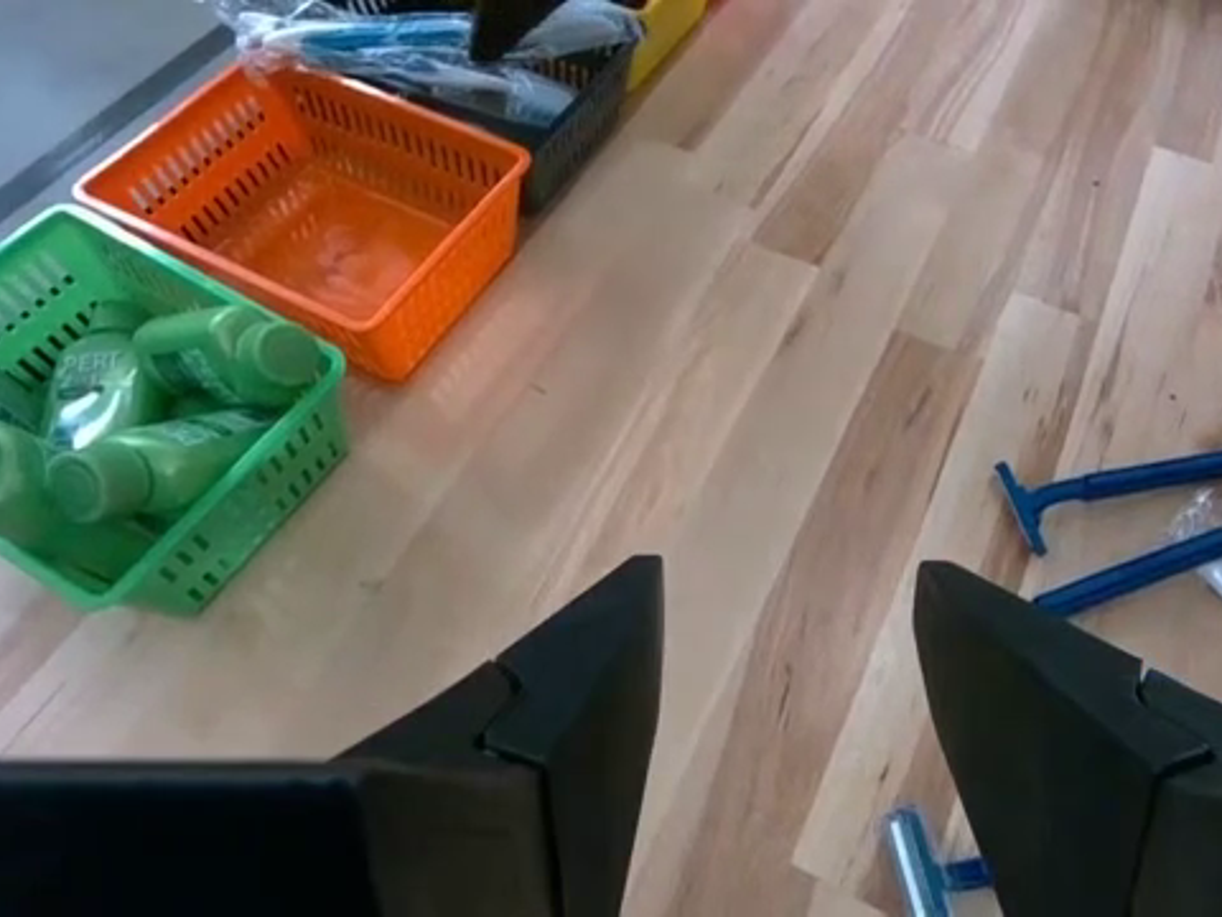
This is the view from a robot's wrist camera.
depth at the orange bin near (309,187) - 0.409 m
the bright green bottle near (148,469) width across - 0.029 m
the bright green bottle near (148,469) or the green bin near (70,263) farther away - the green bin
